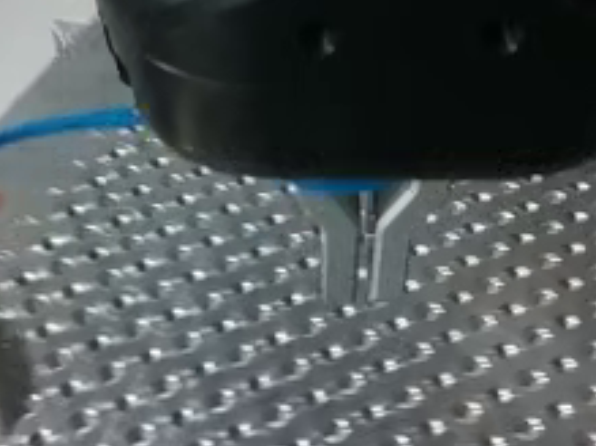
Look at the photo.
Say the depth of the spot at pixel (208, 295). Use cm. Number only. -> 30.5
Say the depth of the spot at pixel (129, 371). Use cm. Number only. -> 28.4
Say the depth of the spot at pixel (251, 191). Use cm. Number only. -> 35.0
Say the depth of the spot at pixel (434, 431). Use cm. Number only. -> 27.2
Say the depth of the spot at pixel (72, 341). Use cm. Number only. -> 29.1
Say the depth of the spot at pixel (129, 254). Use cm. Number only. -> 32.0
